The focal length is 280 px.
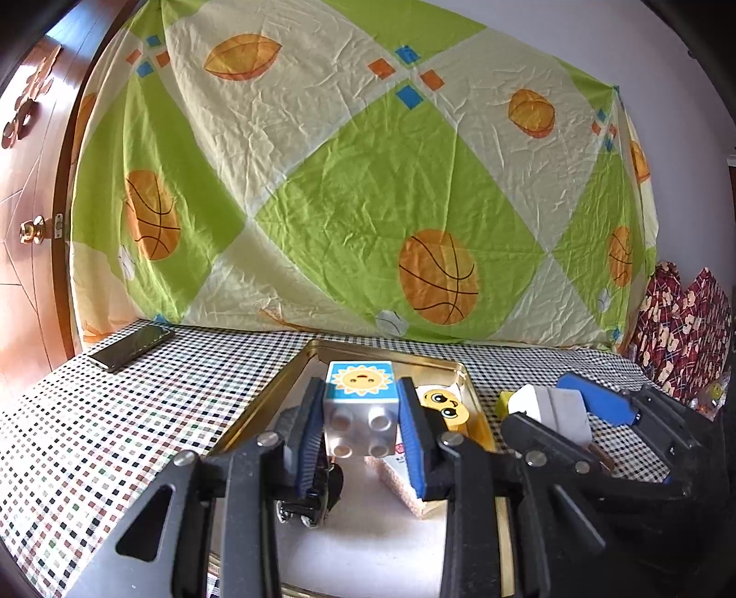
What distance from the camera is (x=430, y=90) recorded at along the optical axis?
1.168 feet

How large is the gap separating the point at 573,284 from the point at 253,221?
65.3cm

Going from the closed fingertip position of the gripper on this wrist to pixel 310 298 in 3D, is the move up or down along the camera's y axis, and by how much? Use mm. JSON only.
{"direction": "up", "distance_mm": 61}

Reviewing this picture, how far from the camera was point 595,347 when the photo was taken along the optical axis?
535 millimetres

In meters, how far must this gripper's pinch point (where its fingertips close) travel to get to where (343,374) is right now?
0.010

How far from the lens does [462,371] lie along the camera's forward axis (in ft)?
1.039

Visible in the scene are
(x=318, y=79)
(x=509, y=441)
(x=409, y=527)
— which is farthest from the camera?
(x=318, y=79)

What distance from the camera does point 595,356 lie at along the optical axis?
488 mm

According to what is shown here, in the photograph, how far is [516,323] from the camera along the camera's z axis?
49.8cm

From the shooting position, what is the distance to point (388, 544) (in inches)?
5.43

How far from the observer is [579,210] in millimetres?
443

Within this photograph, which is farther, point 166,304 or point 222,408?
point 166,304

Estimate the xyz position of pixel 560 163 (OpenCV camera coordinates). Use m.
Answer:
(0.417, -0.315, 0.411)

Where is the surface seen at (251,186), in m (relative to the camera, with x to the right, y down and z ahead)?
(-0.168, -0.200, 0.382)

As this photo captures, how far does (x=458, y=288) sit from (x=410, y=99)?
33.8 centimetres

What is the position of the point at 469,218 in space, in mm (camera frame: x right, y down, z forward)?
(184, -160, 428)

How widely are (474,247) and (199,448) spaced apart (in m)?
0.478

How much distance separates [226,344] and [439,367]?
32.2 centimetres

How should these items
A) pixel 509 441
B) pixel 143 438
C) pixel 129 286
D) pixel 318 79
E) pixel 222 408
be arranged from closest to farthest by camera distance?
1. pixel 509 441
2. pixel 143 438
3. pixel 222 408
4. pixel 318 79
5. pixel 129 286

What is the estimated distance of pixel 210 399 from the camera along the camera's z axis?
0.275 m

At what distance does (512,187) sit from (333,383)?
0.491 meters

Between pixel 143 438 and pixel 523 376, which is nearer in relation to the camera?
pixel 143 438

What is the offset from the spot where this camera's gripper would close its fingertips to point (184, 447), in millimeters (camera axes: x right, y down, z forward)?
(-158, 85, 66)

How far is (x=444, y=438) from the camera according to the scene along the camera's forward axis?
0.078m

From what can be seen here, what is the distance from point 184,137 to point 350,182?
0.312m

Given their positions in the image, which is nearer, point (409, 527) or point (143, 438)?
point (409, 527)

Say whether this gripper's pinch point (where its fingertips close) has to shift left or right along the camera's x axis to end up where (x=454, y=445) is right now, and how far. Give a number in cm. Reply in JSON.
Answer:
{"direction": "right", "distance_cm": 2.8}
